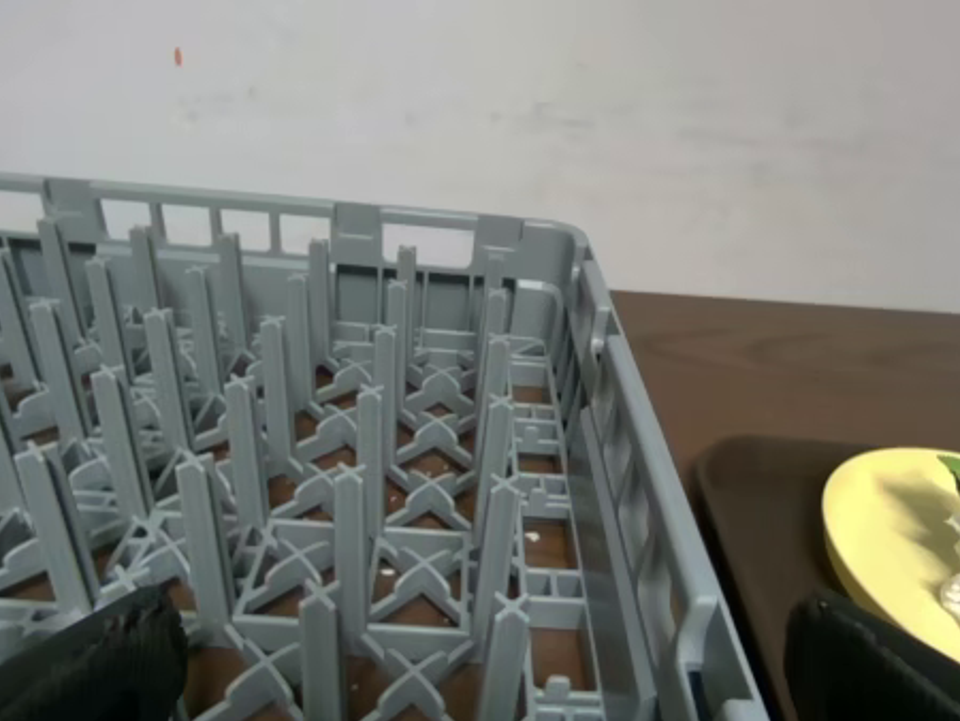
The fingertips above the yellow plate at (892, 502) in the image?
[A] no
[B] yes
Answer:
[A]
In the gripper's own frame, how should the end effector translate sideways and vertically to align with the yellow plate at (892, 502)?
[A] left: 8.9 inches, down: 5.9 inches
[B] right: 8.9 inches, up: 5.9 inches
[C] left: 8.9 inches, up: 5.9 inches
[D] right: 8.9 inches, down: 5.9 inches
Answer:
[D]
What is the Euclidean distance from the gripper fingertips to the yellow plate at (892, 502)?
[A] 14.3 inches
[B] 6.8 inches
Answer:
[A]
